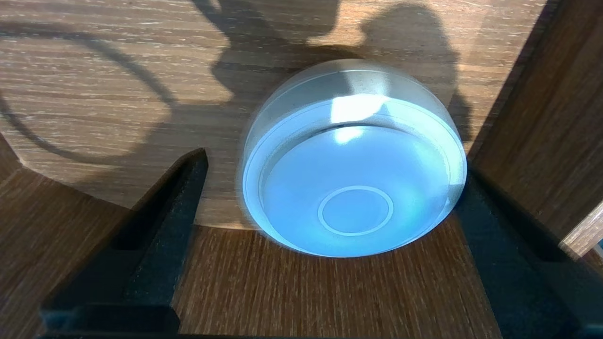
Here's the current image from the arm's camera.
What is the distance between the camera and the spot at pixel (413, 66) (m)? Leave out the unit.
0.132
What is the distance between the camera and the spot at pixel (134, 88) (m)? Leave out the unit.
0.142
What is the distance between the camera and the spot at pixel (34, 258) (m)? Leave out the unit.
0.151
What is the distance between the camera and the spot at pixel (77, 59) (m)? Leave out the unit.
0.134
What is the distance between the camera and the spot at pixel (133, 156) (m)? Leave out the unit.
0.168
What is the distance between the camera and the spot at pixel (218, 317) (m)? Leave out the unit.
0.161
